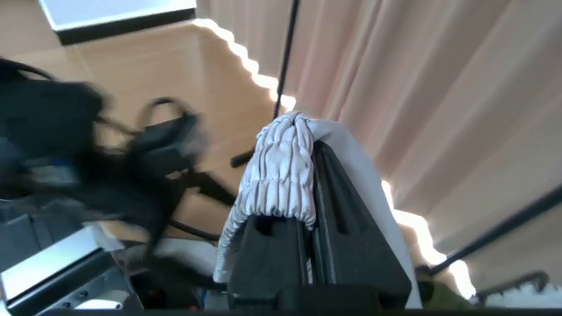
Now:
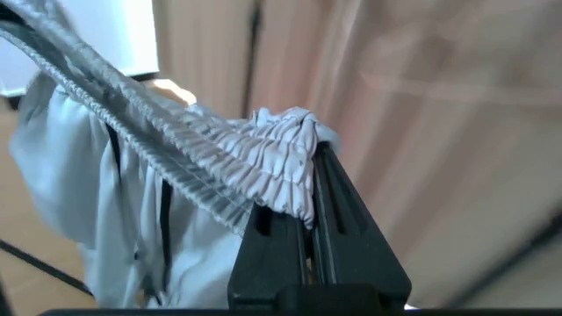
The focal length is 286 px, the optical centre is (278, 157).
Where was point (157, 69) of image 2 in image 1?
[195, 6]
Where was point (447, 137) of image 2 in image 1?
[509, 76]
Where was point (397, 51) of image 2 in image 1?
out of view
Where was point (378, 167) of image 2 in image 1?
[423, 110]
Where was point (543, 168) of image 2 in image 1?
out of view
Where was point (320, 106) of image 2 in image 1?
[368, 43]
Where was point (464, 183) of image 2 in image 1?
[519, 128]
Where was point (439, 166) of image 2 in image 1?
[493, 109]
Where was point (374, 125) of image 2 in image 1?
[426, 63]
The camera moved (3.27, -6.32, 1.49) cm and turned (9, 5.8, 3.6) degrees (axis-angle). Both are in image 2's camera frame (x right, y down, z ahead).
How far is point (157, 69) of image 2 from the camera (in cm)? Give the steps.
Same point in image 1: (195, 6)
Lens distortion: small
Without the rotation = (195, 6) rotated by (-9, -5.8, -3.6) degrees = (161, 61)
Parallax in y = 61 - 69 = -8 px, too small to triangulate
Depth ≈ 165.1 cm
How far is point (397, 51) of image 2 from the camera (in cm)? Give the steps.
Same point in image 1: out of view, so can't triangulate
Depth ≈ 75.3 cm
